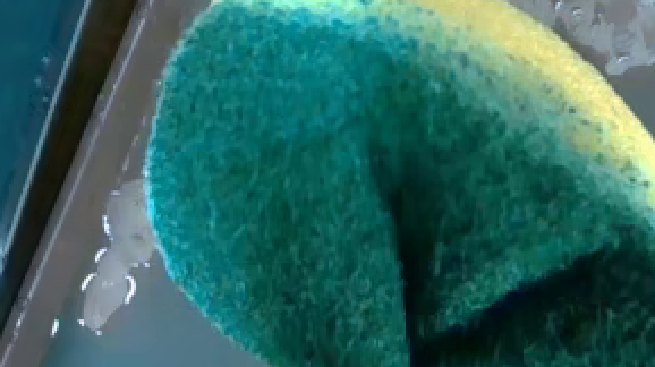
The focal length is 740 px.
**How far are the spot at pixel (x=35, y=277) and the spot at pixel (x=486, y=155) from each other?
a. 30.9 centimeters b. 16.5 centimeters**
b

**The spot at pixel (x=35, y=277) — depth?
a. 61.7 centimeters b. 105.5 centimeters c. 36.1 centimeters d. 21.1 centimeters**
d

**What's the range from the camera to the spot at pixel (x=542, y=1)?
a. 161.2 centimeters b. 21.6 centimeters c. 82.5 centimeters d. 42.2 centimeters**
b

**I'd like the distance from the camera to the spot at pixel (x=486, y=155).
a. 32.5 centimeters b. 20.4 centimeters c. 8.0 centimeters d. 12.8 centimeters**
c

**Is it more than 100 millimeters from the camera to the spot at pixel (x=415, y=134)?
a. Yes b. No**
b

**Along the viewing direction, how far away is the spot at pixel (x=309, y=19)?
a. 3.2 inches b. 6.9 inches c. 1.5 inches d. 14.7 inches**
a

